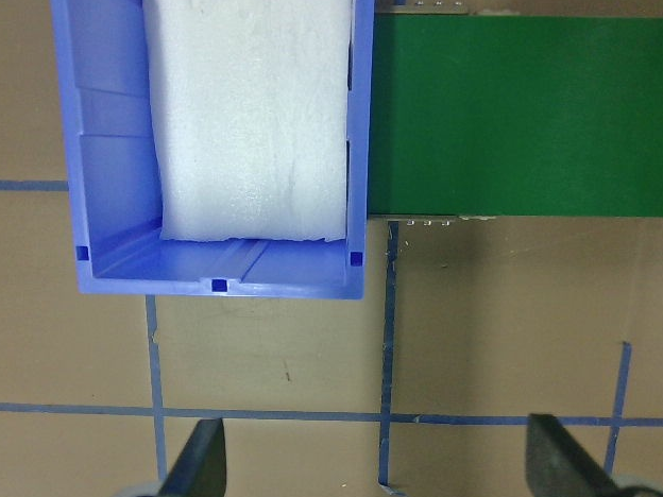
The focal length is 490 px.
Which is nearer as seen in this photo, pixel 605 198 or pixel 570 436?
pixel 570 436

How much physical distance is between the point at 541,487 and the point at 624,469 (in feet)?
1.634

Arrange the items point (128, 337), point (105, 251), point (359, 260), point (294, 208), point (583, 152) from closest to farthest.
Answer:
point (359, 260) → point (105, 251) → point (583, 152) → point (294, 208) → point (128, 337)

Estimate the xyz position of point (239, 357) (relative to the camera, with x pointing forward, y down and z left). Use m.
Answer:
(0.506, 0.112, 0.094)

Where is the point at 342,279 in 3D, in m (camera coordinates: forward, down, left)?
(0.353, 0.023, -0.008)

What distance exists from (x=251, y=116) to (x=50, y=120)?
0.196 m

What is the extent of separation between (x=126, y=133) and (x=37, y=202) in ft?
0.519

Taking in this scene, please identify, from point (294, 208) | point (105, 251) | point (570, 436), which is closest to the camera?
point (570, 436)

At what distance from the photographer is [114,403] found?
0.521m

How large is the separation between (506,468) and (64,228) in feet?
1.698

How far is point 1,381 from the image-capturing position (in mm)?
519

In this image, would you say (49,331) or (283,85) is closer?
(283,85)

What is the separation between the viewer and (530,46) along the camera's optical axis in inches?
14.53

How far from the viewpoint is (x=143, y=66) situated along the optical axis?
416 mm

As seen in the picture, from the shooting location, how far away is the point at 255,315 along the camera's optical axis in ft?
1.624

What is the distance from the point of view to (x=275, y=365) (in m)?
0.507

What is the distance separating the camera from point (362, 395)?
51.1cm

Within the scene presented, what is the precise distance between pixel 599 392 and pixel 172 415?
0.446 m

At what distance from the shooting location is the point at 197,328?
1.640ft

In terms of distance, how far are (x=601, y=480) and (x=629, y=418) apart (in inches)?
19.23

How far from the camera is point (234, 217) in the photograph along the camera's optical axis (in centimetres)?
44.0

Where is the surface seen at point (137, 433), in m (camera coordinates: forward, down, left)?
(0.528, 0.199, 0.208)

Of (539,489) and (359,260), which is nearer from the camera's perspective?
(539,489)
